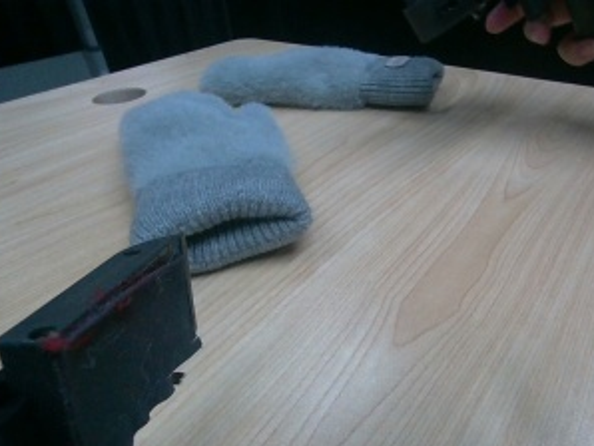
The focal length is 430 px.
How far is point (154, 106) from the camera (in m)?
0.284
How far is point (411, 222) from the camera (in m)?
0.238
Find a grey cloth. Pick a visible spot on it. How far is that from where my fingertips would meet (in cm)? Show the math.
Where the fingertips would meet: at (397, 267), depth: about 11.4 cm
Grey cloth: at (206, 152), depth: about 24.8 cm
Ahead = object depth - fingertip depth = 24.8 - 11.4 = 13.4 cm
Right of the fingertips: about -9.8 cm
Down from the fingertips: about -5.7 cm
Distance = sqrt(ahead^2 + right^2 + down^2) = sqrt(13.4^2 + (-9.8)^2 + (-5.7)^2) = 17.6 cm
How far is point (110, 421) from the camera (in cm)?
6.5
